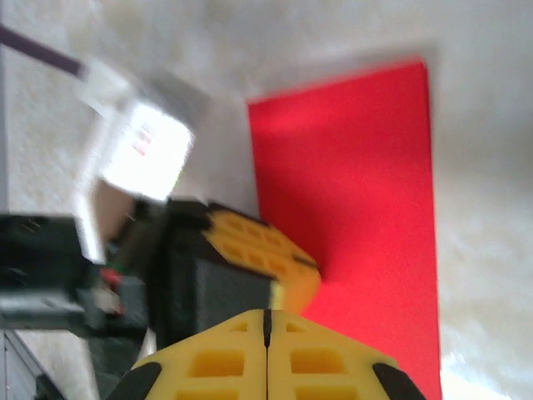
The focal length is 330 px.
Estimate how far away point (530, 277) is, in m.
0.124
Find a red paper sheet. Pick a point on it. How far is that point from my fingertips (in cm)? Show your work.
Where the fingertips would meet: pixel (268, 327), depth ≈ 9.3 cm
Red paper sheet: pixel (343, 147), depth ≈ 16.8 cm
Forward = object depth - fingertip depth = 16.8 - 9.3 = 7.5 cm
Right of the fingertips ≈ 3.9 cm
Down from the fingertips ≈ -6.4 cm
Total distance = √(forward² + right² + down²) = √(7.5² + 3.9² + (-6.4)²) = 10.6 cm
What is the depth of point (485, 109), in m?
0.129
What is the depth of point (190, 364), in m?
0.067
